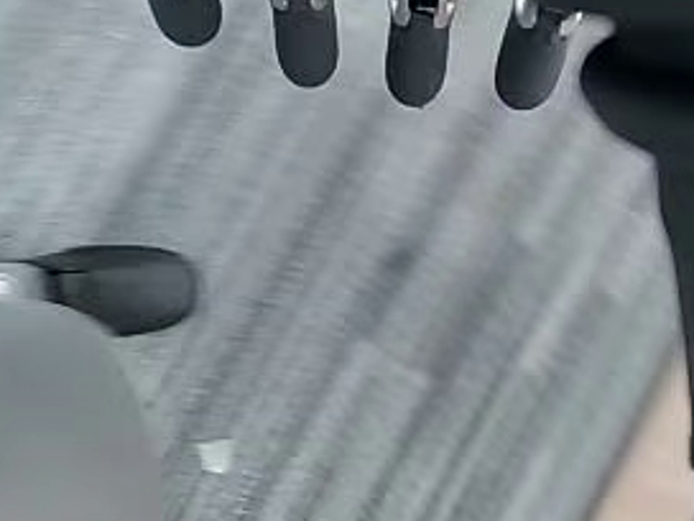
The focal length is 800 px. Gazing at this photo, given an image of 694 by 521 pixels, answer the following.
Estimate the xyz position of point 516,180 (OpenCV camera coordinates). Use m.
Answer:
(0.147, -0.069, 0.689)

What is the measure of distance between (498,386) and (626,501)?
0.148 m

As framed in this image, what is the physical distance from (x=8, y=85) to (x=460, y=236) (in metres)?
0.367

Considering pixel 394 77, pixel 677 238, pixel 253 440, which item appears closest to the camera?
pixel 677 238

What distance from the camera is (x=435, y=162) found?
67.0 cm

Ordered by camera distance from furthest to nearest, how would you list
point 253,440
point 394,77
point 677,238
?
point 253,440, point 394,77, point 677,238

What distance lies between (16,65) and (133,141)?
96mm

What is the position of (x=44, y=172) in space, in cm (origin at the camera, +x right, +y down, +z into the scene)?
(-22.2, -6.4, 59.7)

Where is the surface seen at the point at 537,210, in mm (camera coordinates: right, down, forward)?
(167, -43, 694)

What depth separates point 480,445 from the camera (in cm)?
68.3

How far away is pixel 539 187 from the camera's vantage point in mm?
694

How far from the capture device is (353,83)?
65.4 cm

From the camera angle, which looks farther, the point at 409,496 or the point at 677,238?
the point at 409,496

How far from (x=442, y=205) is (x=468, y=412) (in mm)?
179

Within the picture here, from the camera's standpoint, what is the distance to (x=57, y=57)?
0.600 m

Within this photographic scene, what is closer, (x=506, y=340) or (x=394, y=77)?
(x=394, y=77)

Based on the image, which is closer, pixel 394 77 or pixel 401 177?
pixel 394 77

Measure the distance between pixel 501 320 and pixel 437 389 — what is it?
3.23 inches

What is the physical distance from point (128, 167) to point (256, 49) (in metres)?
0.135

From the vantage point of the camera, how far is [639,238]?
71.8 cm

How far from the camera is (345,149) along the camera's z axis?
0.652 meters

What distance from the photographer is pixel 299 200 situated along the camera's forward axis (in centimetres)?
64.3

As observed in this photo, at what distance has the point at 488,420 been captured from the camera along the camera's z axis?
68.5 cm
